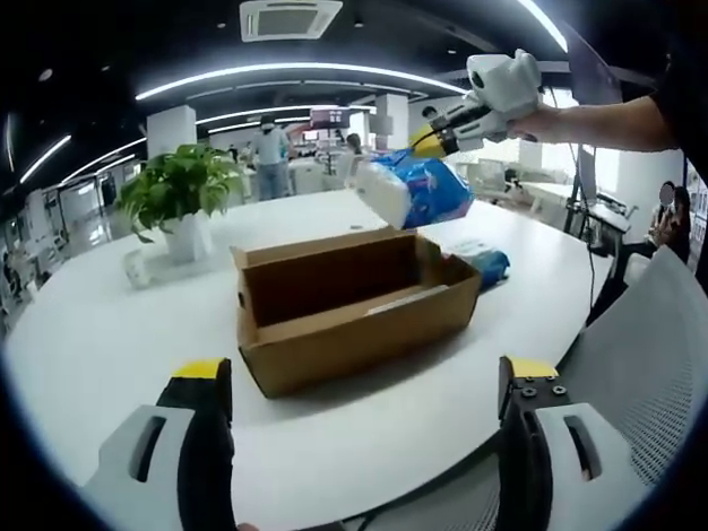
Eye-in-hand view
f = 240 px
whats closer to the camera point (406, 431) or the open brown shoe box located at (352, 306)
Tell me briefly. Point (406, 431), it seems.
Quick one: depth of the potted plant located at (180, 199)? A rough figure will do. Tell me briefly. Close to 0.44 metres.
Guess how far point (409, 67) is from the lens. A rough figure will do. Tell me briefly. 3.84 metres from the camera.
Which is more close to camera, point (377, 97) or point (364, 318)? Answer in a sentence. I'd say point (364, 318).
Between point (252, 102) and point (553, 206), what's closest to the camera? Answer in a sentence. Pretty sure it's point (553, 206).
